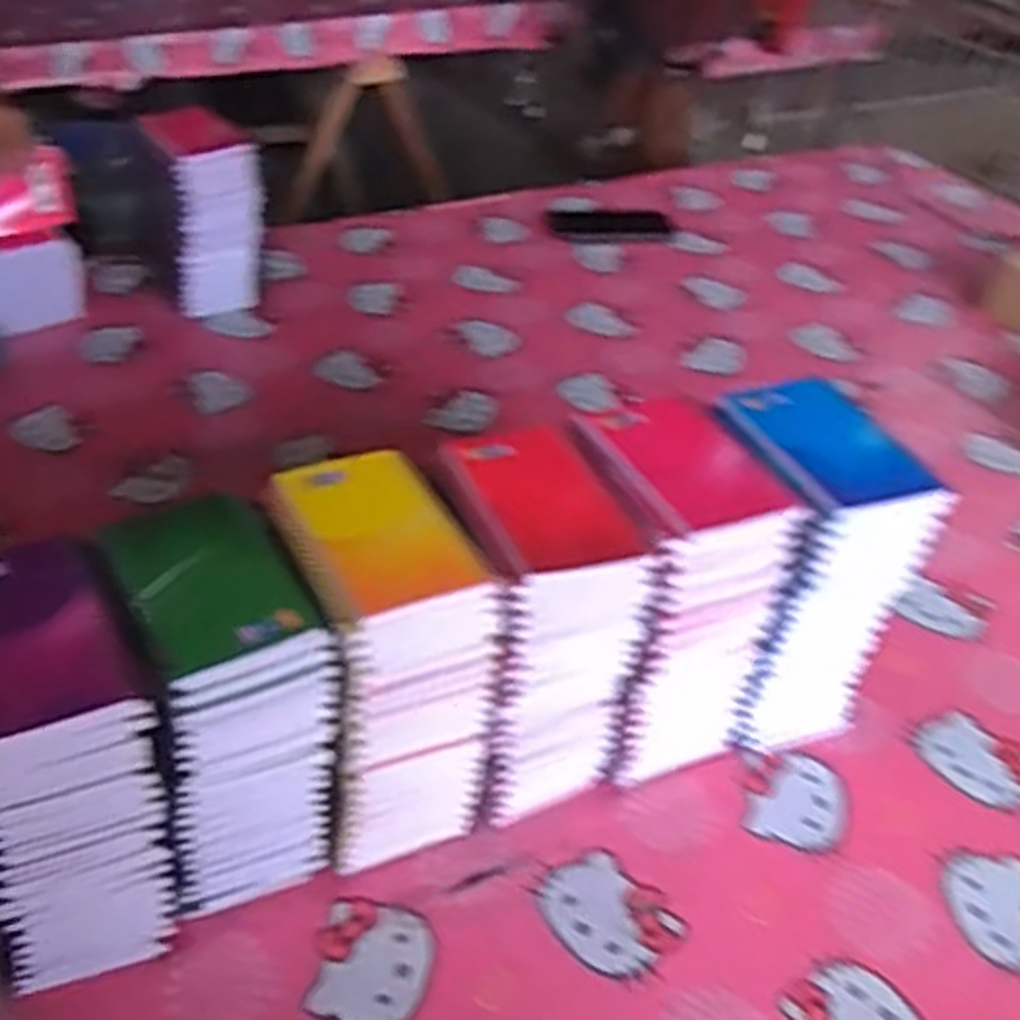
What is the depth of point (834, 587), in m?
0.70
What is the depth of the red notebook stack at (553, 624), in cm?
70.3
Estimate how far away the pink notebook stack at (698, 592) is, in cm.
73.6
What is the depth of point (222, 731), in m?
0.59
